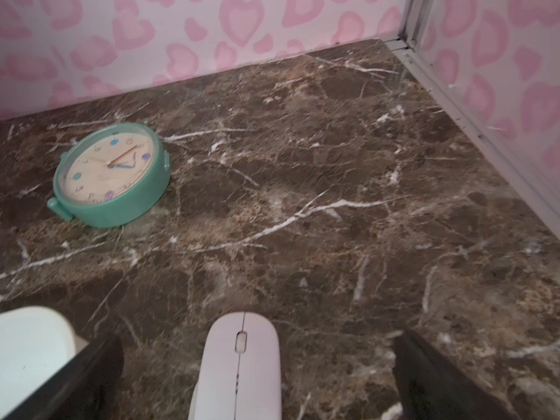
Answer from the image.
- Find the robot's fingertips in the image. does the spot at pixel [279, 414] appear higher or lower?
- lower
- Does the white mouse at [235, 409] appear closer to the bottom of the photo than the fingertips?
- yep
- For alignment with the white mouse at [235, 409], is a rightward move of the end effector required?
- nope
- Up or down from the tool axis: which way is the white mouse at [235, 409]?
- down
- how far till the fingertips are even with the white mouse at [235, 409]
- approximately 4.0 cm
